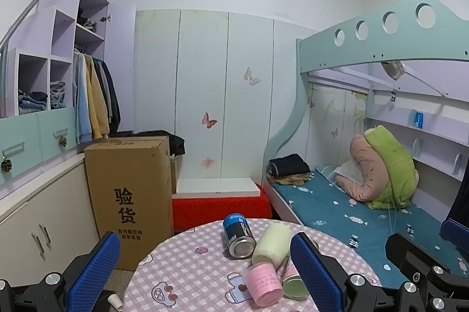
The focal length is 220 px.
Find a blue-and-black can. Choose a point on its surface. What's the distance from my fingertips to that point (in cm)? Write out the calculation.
Where the fingertips would meet: at (205, 229), depth ≈ 13.1 cm
Blue-and-black can: at (241, 242), depth ≈ 45.8 cm
Ahead = object depth - fingertip depth = 45.8 - 13.1 = 32.7 cm
Right of the fingertips ≈ 7.9 cm
Down from the fingertips ≈ 12.0 cm
Straight-line distance = sqrt(ahead^2 + right^2 + down^2) = sqrt(32.7^2 + 7.9^2 + 12.0^2) = 35.7 cm
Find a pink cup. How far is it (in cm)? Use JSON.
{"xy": [263, 282], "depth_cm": 33.8}
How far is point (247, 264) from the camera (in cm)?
45.7
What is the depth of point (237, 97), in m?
1.673
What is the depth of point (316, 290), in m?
0.078
